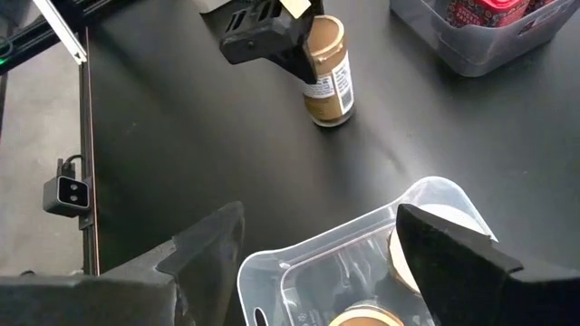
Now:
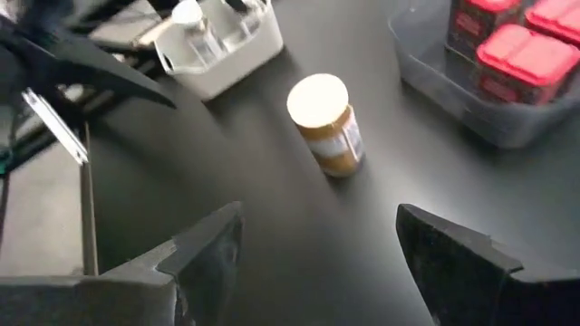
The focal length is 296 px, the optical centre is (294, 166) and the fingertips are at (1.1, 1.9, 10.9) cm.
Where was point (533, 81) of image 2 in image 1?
[494, 5]
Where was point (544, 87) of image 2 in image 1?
[503, 11]
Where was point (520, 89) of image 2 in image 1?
[484, 14]
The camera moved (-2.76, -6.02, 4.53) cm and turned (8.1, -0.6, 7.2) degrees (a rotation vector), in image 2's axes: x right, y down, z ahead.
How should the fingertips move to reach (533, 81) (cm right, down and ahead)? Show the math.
Same point in image 1: (494, 5)
Lens distortion: small
Corrected for the turn = (494, 5) rotated by (-8.1, 0.6, -7.2) degrees = (467, 33)
Parallax in x = 467 - 533 = -66 px
Pixels from centre = 467 - 294 = 173 px
Depth = (focal length × move right - pixels from centre × move ahead) / parallax = (296 × (-2.76) - 173 × 4.53) / (-66) = (-816.96 - 783.69) / (-66) = -1600.65 / (-66) = 24.3 cm
Right of the camera ≈ 19.9 cm
Down from the camera ≈ -7.0 cm
Offset = (right, down, depth) - fingertips = (19.9, -7.0, 24.3) - (1.1, 1.9, 10.9) = (18.8, -8.9, 13.4) cm
Between the fingers? no
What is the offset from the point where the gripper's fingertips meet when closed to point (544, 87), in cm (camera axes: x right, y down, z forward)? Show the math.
Same point in image 1: (503, 11)
Lens distortion: small
Corrected for the turn = (503, 11) rotated by (-8.1, 0.6, -7.2) degrees = (476, 37)
Parallax in x = 476 - 544 = -68 px
Pixels from centre = 476 - 294 = 182 px
Depth = (focal length × move right - pixels from centre × move ahead) / parallax = (296 × (-2.76) - 182 × 4.53) / (-68) = (-816.96 - 824.46) / (-68) = -1641.42 / (-68) = 24.1 cm
Right of the camera ≈ 20.6 cm
Down from the camera ≈ -6.5 cm
Offset = (right, down, depth) - fingertips = (20.6, -6.5, 24.1) - (1.1, 1.9, 10.9) = (19.5, -8.4, 13.2) cm
Between the fingers? no
